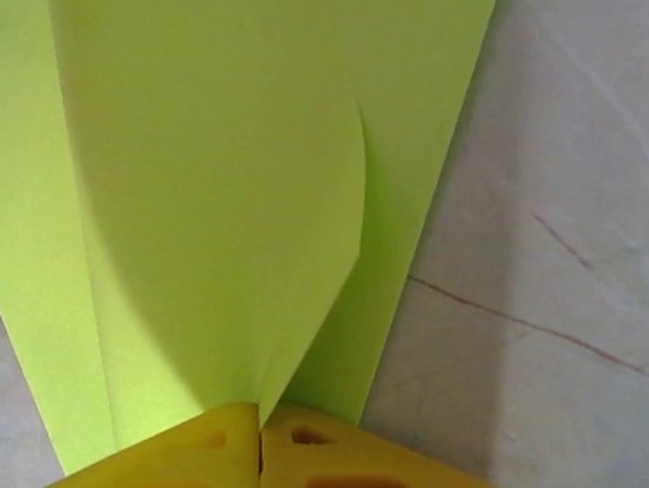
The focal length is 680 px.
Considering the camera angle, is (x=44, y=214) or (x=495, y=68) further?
(x=44, y=214)

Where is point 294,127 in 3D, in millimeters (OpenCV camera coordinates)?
(-3, -13, 75)

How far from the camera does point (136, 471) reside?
7.3 centimetres

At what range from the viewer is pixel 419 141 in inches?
2.76

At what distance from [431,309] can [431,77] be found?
0.98 inches

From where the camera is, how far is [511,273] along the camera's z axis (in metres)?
0.07

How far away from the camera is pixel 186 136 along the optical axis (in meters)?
0.09

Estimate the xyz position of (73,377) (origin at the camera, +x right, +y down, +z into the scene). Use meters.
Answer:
(-0.045, 0.024, 0.121)

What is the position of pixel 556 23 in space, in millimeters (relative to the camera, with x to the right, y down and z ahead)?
(20, -19, 59)

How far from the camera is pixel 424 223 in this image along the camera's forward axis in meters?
0.07

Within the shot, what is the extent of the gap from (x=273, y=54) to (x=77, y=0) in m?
0.03

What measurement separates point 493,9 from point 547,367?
3.5cm

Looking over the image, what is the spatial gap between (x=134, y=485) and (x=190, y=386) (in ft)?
0.09

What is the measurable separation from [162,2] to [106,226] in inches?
1.41

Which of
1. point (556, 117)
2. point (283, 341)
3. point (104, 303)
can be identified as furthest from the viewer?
point (104, 303)

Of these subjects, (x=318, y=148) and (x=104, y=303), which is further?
(x=104, y=303)

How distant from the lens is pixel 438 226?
0.07 meters

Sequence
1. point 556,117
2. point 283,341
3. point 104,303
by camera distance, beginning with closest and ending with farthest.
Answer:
point 556,117 < point 283,341 < point 104,303

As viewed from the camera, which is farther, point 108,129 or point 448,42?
point 108,129

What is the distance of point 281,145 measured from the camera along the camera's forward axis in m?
0.08

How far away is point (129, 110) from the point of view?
89 millimetres

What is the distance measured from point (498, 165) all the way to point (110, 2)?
2.12 inches

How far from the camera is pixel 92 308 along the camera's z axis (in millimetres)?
110
